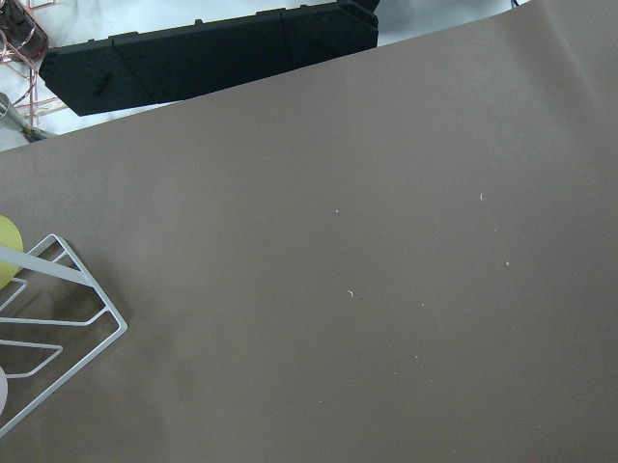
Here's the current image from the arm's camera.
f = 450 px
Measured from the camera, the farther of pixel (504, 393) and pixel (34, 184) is pixel (34, 184).
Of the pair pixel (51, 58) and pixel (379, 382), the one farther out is pixel (51, 58).
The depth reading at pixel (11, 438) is 16.7in.
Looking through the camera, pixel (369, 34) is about 20.1in away.
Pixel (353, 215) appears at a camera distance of 18.1in.
